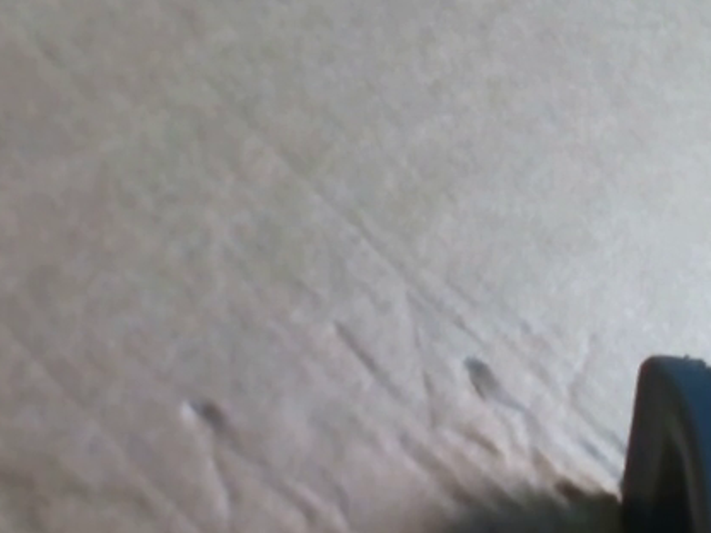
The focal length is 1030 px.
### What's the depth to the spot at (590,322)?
I'd estimate 18.4 cm.

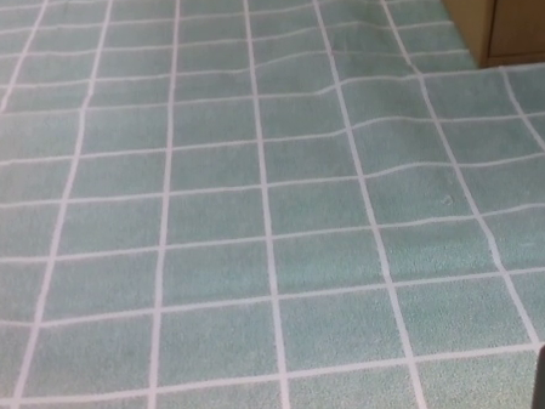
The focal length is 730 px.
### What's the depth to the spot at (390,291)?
I'd estimate 29.1 cm.

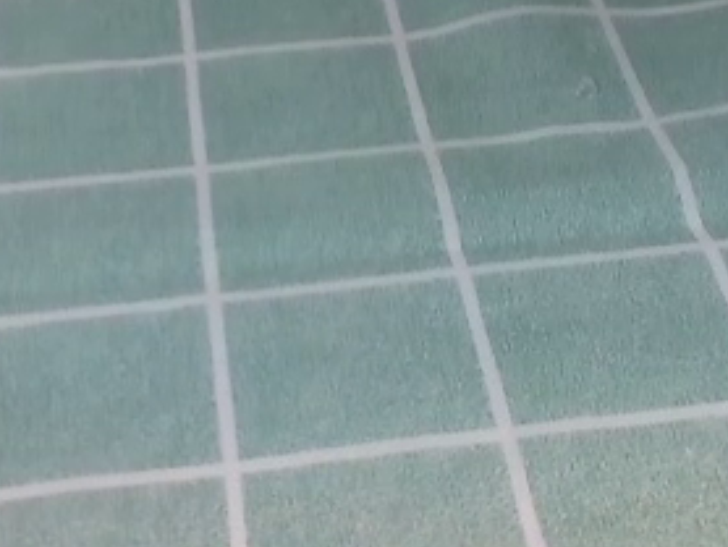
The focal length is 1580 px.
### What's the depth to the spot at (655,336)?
I'd estimate 28.7 cm.

